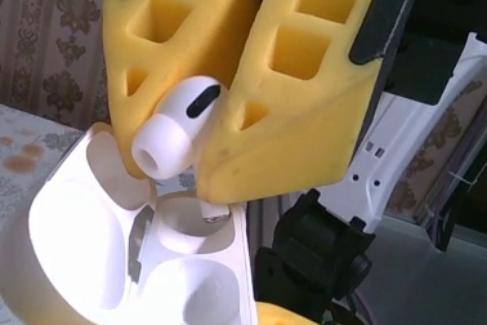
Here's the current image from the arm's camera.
How far is the charging case from where the picture was taken?
A) 3.9 centimeters
B) 8.1 centimeters
C) 34.2 centimeters
D) 16.7 centimeters
B
Length of the earbud (longest side)?
2.2 centimeters.
How wide is the earbud, so I know how far to open the claw?
1.1 centimeters.
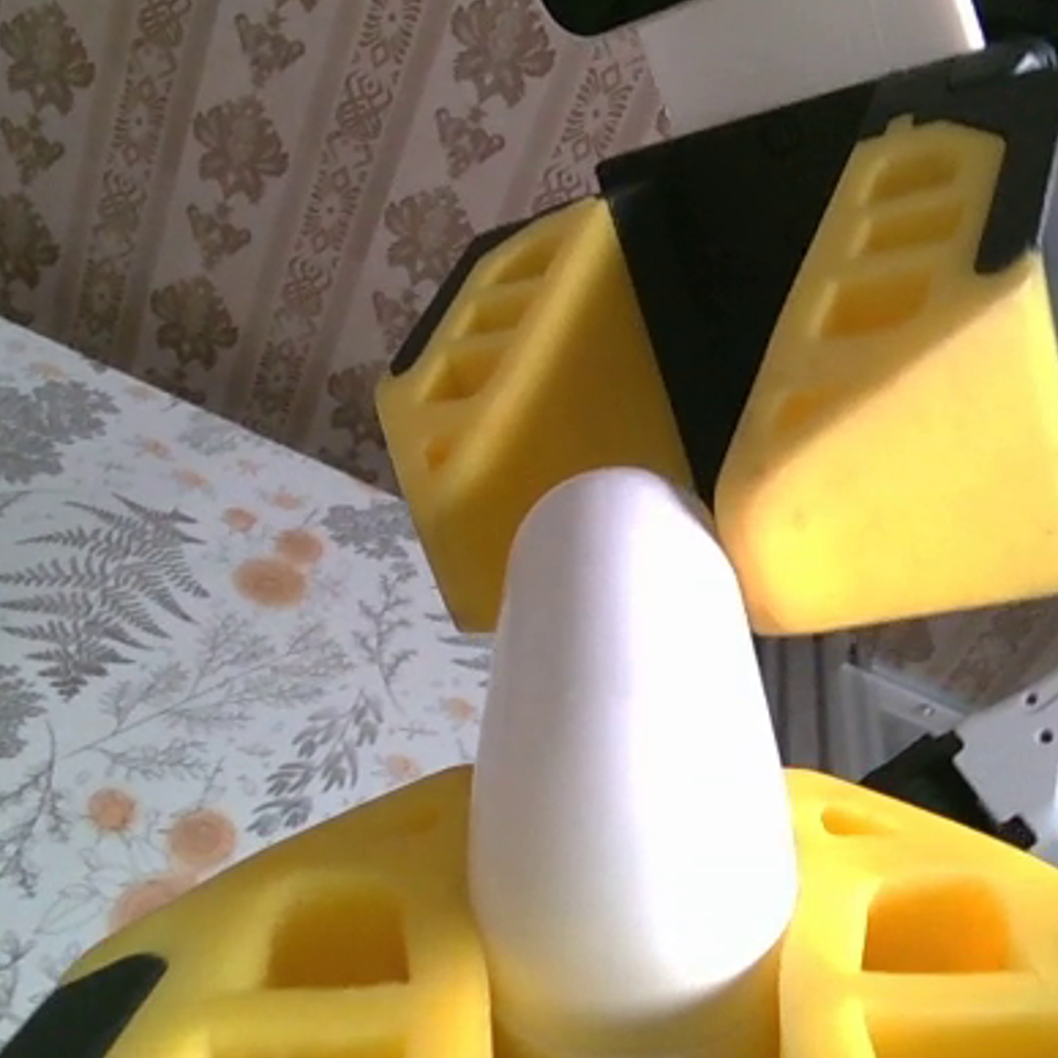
How far is the white rounded plastic charging case from where the picture was taken?
A) 11.6 centimeters
B) 6.7 centimeters
C) 20.3 centimeters
B
How wide is the white rounded plastic charging case, so I know how far to open the claw?
2.0 centimeters.
